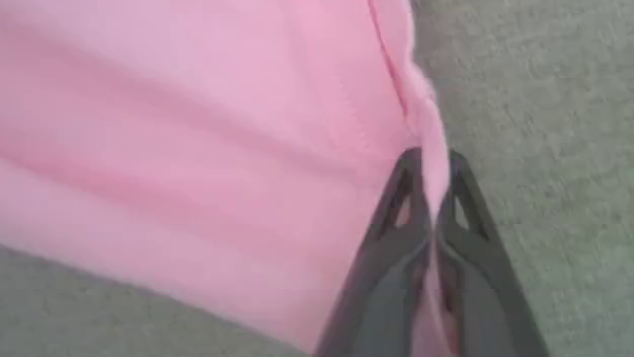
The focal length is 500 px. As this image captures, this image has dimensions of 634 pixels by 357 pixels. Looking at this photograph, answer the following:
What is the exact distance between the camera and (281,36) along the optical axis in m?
0.126

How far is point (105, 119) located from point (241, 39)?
0.046 metres

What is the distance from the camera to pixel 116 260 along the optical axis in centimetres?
14.9

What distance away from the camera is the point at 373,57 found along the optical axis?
4.58 inches

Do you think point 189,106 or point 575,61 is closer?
point 575,61

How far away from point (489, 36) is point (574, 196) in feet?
0.126

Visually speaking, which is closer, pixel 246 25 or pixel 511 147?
pixel 511 147

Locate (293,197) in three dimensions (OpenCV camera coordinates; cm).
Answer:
(-0.5, 0.4, 12.7)

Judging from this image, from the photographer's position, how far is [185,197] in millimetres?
141

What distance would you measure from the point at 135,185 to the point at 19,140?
40 millimetres

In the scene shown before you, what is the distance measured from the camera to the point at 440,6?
106 millimetres

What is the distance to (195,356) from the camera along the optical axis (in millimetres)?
144

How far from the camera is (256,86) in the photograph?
0.127 m

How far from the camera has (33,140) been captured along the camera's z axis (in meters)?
0.157

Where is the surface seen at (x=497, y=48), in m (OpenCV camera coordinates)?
(0.039, -0.028, 0.101)

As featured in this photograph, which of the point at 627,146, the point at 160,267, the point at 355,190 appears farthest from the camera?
the point at 160,267

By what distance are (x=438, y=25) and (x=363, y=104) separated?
25 millimetres

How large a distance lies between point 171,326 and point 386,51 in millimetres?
91

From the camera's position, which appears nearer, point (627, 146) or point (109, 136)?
point (627, 146)

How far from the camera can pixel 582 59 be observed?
94 mm

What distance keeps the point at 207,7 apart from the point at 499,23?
0.243 ft

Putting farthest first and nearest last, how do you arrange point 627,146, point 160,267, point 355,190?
point 160,267 → point 355,190 → point 627,146

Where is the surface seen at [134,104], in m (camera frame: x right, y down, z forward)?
(-0.048, -0.020, 0.143)
